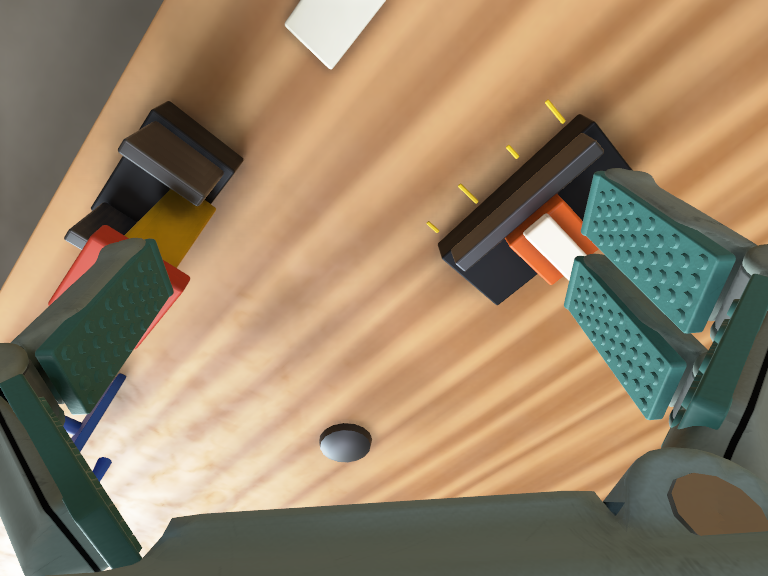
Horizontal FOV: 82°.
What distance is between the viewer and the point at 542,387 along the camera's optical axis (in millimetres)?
465

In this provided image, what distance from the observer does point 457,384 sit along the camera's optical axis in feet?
1.501

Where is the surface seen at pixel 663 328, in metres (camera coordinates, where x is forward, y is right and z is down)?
(0.102, 0.065, 0.009)

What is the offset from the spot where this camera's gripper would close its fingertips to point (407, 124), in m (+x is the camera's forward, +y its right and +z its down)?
(0.183, 0.020, -0.106)

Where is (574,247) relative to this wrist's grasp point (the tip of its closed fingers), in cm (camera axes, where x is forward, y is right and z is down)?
(16.6, 13.1, -1.7)

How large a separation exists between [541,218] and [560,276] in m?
0.053

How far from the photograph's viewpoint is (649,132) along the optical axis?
0.324 metres

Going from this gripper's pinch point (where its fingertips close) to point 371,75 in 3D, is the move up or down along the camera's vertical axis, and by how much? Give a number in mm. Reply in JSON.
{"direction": "up", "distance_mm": 132}

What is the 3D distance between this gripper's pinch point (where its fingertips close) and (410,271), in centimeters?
25.2

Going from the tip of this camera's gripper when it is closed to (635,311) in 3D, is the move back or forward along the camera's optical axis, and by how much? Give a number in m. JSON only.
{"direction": "back", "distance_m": 0.022}

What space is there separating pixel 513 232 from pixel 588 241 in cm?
5.1

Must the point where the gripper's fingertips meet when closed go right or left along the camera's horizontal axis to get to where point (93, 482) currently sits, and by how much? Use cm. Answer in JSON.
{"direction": "left", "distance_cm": 3.9}

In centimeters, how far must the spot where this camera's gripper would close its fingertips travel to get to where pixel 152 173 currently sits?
18.3

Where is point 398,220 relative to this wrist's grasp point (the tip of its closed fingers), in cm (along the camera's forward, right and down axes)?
(22.4, 1.5, -4.4)

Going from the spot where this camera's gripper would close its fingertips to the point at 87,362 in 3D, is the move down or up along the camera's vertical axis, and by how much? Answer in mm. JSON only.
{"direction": "down", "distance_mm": 26}

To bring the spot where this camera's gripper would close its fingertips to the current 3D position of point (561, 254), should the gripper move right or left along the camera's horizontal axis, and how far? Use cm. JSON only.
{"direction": "right", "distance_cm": 12.3}

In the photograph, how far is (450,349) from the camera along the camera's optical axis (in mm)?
431

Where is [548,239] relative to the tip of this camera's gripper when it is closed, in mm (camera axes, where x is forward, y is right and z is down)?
(162, 112, -22)

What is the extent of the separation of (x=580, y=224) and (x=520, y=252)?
4.2 cm

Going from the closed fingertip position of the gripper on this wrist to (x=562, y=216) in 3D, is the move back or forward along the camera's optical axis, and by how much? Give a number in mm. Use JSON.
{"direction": "forward", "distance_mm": 162}
